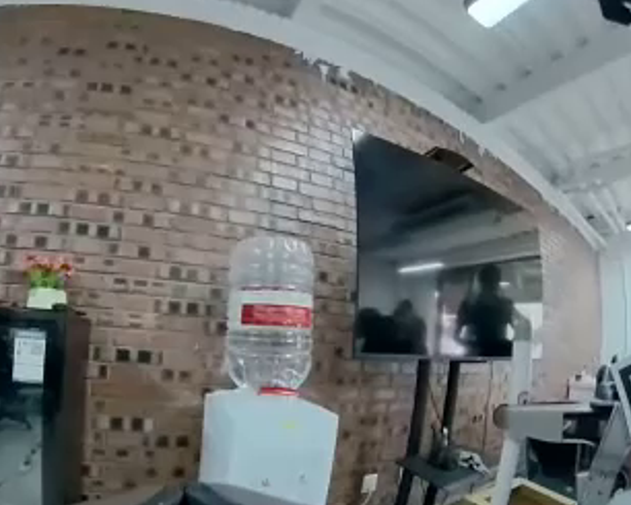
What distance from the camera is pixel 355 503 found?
130.7cm

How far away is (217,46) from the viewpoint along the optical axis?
143.6cm

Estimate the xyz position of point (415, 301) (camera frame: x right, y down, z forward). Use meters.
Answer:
(0.341, 0.157, 1.107)

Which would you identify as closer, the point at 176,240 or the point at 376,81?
the point at 176,240

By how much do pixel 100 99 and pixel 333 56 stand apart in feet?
4.459

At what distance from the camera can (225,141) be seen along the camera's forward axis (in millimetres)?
1308

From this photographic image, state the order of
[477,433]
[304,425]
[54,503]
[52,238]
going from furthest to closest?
[477,433], [52,238], [304,425], [54,503]

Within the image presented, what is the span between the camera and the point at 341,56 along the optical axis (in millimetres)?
1918

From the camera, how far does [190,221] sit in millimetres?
1134

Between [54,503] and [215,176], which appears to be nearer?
[54,503]

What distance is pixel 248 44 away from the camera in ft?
5.069

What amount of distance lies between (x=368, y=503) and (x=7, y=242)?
201.7 centimetres

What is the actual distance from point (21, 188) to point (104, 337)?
0.645 metres

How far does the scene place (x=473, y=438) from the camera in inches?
77.69

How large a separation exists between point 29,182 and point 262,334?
39.44 inches

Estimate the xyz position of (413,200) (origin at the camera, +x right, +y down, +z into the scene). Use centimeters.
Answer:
(35.1, -18.6, 120.3)

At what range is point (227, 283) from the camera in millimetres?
1159

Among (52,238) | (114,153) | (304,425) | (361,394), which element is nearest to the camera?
(304,425)

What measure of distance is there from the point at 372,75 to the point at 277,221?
1.319m

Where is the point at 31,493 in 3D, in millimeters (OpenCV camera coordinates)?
(-563, 507, 342)

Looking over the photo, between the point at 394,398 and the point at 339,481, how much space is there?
0.492m

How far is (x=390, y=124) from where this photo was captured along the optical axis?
1976mm

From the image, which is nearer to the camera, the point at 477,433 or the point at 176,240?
the point at 176,240
